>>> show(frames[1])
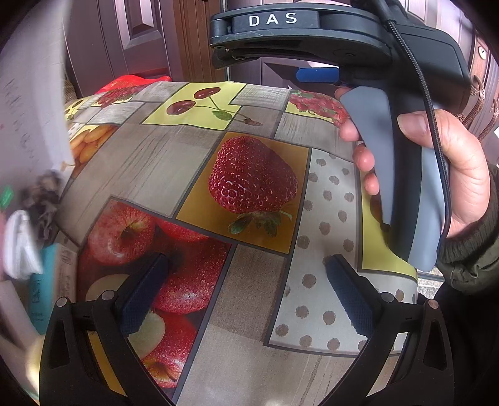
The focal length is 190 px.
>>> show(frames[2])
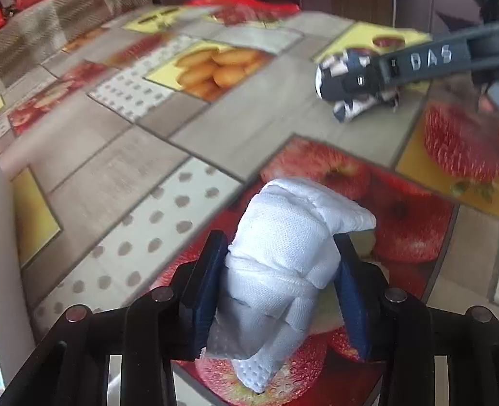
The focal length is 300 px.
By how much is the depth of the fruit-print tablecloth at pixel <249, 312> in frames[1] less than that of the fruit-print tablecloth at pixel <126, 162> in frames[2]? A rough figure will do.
12 cm
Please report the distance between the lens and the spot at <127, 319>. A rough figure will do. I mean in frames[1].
approx. 6 cm
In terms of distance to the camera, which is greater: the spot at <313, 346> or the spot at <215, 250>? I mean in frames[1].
the spot at <215, 250>
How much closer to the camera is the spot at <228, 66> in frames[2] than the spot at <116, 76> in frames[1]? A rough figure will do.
25 cm
